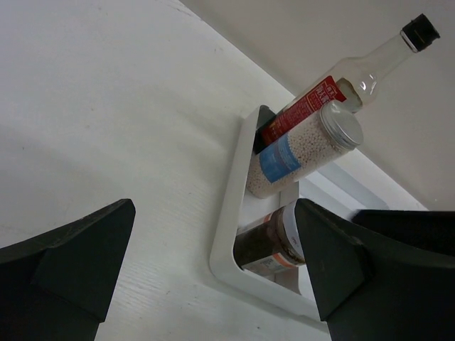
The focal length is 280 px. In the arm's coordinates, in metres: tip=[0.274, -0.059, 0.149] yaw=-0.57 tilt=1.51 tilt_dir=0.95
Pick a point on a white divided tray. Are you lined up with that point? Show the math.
White divided tray: pixel (335, 185)
Where the gripper would land if lowered vertically: (123, 268)
Error right in the picture ≈ 0.364 m
Error up in the picture ≈ 0.216 m
Picture right, in the arm's axes = (cos(yaw), sin(yaw)) = (cos(-0.57), sin(-0.57)) = (0.842, -0.540)
Picture up, in the arm's axes = (-sin(yaw), cos(yaw)) = (0.540, 0.842)
Move = error right * picture right + error up * picture up = 0.364 * (0.842, -0.540) + 0.216 * (0.540, 0.842) = (0.423, -0.015) m
Goal = tip + move = (0.274, -0.059) + (0.423, -0.015) = (0.697, -0.074) m
Distance to move = sqrt(0.423^2 + (-0.015)^2) = 0.423 m
Lined up (within 0.02 m)? 0.423 >= 0.02, so no
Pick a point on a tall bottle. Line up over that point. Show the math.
Tall bottle: pixel (351, 82)
Where the gripper would land if lowered vertically: (123, 268)
Error right in the picture ≈ 0.162 m
Error up in the picture ≈ 0.195 m
Picture right, in the arm's axes = (cos(yaw), sin(yaw)) = (cos(-0.57), sin(-0.57)) = (0.842, -0.540)
Picture up, in the arm's axes = (-sin(yaw), cos(yaw)) = (0.540, 0.842)
Move = error right * picture right + error up * picture up = 0.162 * (0.842, -0.540) + 0.195 * (0.540, 0.842) = (0.242, 0.077) m
Goal = tip + move = (0.274, -0.059) + (0.242, 0.077) = (0.516, 0.018) m
Distance to move = sqrt(0.242^2 + 0.077^2) = 0.254 m
Lined up to begin with (within 0.02 m)? 0.254 >= 0.02, so no
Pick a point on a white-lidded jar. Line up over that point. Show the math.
White-lidded jar: pixel (330, 133)
Where the gripper would land if lowered vertically: (123, 268)
Error right in the picture ≈ 0.140 m
Error up in the picture ≈ 0.126 m
Picture right, in the arm's axes = (cos(yaw), sin(yaw)) = (cos(-0.57), sin(-0.57)) = (0.842, -0.540)
Picture up, in the arm's axes = (-sin(yaw), cos(yaw)) = (0.540, 0.842)
Move = error right * picture right + error up * picture up = 0.140 * (0.842, -0.540) + 0.126 * (0.540, 0.842) = (0.186, 0.030) m
Goal = tip + move = (0.274, -0.059) + (0.186, 0.030) = (0.460, -0.029) m
Distance to move = sqrt(0.186^2 + 0.030^2) = 0.188 m
Lined up to begin with (within 0.02 m)? 0.188 >= 0.02, so no
